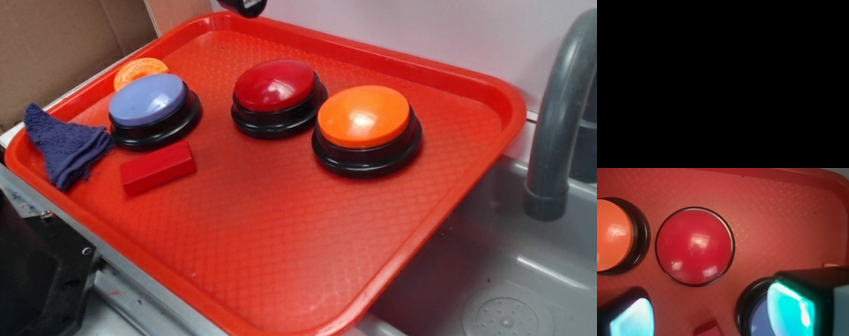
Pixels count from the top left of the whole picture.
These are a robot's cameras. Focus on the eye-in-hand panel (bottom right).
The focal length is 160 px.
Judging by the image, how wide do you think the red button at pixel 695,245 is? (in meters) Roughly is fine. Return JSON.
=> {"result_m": 0.07}
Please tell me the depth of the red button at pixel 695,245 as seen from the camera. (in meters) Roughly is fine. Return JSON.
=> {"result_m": 0.15}
